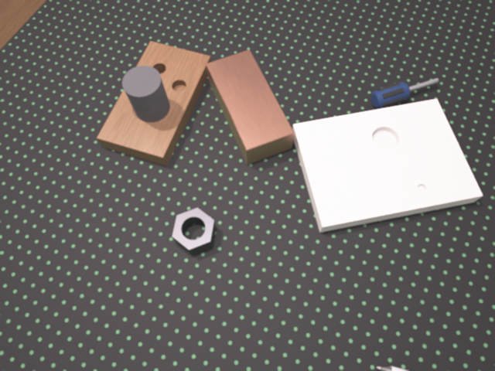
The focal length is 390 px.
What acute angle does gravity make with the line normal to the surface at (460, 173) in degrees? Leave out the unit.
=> 0
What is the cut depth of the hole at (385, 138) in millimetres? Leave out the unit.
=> 8
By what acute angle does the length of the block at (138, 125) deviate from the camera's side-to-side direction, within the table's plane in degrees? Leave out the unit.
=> 72
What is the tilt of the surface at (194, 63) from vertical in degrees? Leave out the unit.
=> 90
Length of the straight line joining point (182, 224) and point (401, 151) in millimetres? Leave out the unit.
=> 247
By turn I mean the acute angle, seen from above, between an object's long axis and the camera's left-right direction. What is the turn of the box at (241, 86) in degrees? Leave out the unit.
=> 68
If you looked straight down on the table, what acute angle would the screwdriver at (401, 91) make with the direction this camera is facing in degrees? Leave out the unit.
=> 72
